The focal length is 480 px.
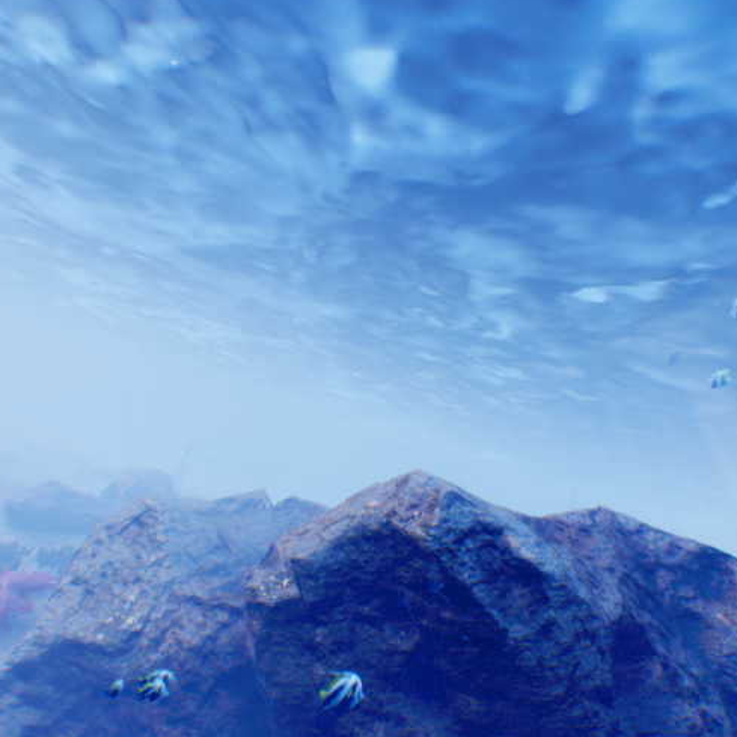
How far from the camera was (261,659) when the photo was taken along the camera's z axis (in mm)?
6102

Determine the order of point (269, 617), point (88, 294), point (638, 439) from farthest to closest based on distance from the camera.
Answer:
point (88, 294)
point (638, 439)
point (269, 617)

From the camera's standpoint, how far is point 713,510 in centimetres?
4827

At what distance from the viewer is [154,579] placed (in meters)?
8.23

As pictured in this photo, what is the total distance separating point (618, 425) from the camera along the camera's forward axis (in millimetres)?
28898

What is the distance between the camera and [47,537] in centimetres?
1760

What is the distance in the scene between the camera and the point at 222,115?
12403mm

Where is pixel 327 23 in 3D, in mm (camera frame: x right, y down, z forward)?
(-739, -6316, 8991)

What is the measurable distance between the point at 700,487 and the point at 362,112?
42.6m

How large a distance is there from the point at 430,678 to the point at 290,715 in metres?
1.97

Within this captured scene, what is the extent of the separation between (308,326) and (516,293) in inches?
569

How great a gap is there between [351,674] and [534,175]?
1052 cm

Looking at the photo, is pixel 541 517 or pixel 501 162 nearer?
pixel 541 517

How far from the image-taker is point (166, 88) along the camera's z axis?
475 inches

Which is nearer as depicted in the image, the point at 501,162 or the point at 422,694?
the point at 422,694

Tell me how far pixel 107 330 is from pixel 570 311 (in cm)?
5111

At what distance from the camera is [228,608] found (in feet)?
24.3

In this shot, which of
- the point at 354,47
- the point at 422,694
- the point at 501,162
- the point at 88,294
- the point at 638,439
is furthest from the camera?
the point at 88,294

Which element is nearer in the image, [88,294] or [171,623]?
[171,623]

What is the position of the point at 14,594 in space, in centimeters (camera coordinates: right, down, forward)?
(-764, 489, 1039)

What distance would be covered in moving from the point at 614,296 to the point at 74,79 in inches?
644

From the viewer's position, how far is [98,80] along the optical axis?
41.3 ft

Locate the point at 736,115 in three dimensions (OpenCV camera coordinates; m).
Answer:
(6.29, -4.32, 8.26)
